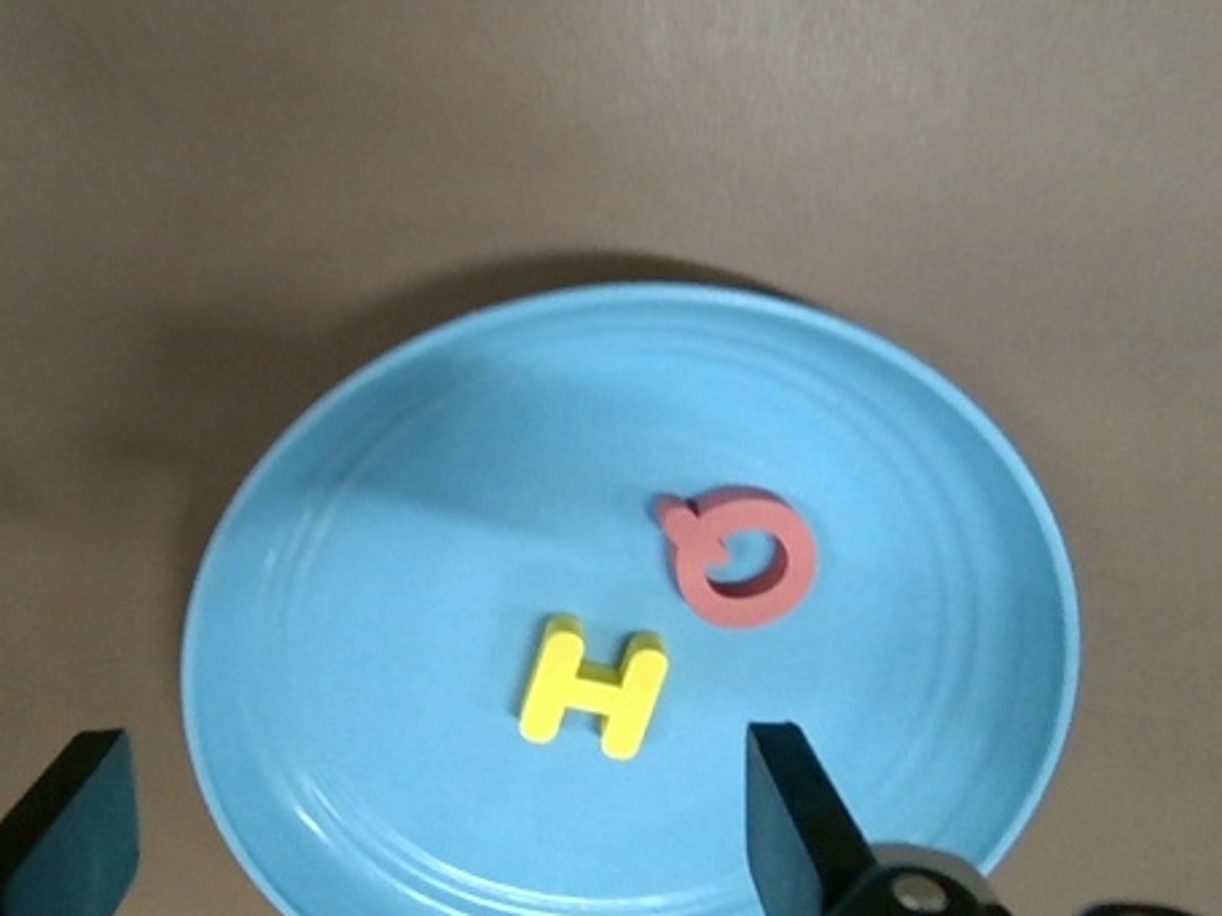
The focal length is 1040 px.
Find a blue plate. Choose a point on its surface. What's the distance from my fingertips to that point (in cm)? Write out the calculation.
Where the fingertips would meet: at (442, 740), depth ≈ 16.4 cm
Blue plate: at (465, 490), depth ≈ 23.2 cm
Forward = object depth - fingertip depth = 23.2 - 16.4 = 6.8 cm
Right of the fingertips ≈ 0.1 cm
Down from the fingertips ≈ -3.1 cm
Straight-line distance = √(forward² + right² + down²) = √(6.8² + 0.1² + (-3.1)²) = 7.5 cm
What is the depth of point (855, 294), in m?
0.224
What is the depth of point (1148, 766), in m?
0.266
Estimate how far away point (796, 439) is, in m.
0.228
